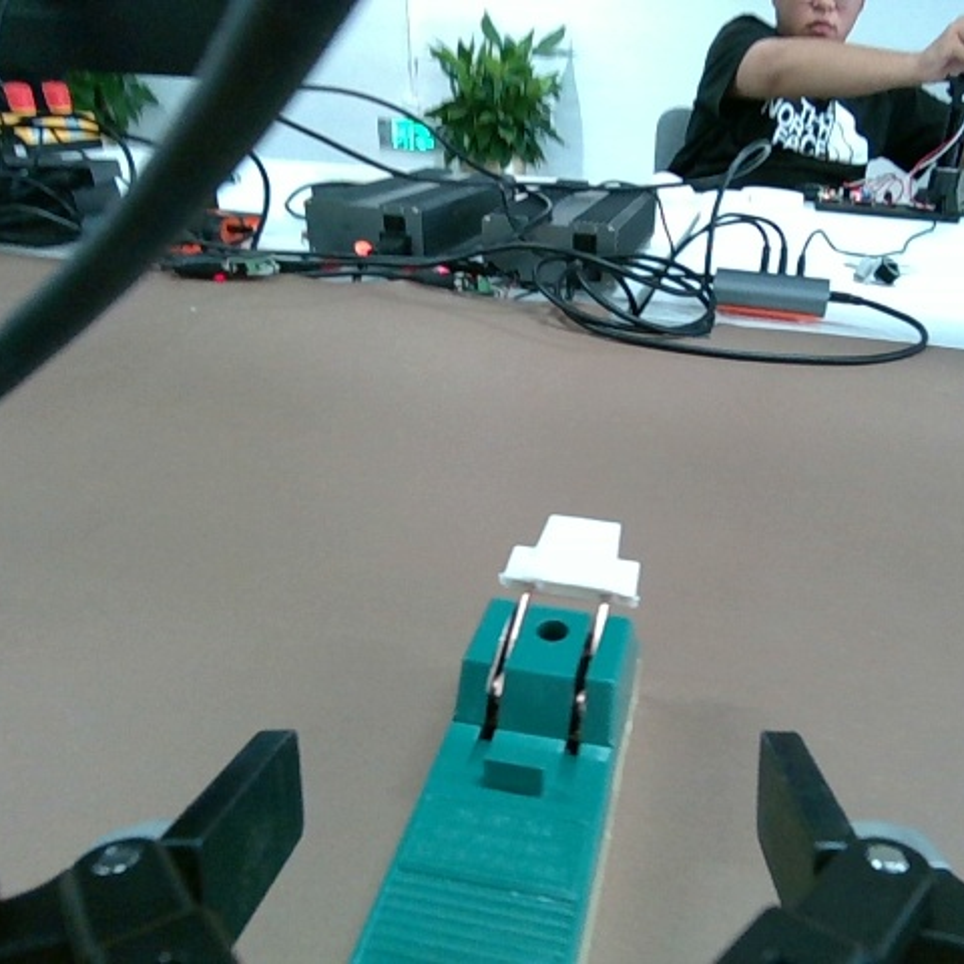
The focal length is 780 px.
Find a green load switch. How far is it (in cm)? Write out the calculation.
Pixel: (519, 804)
Edges: (428, 774), (610, 818)
Apparent size = √((610 - 428)² + (818 - 774)²) = 187 px
True size ≈ 4.4 cm
Depth = focal length × true size / apparent size = 780 × 4.4 / 187 = 18.4 cm
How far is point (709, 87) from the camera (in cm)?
152.4
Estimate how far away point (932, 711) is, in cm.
25.6
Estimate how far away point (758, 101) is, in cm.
147.6
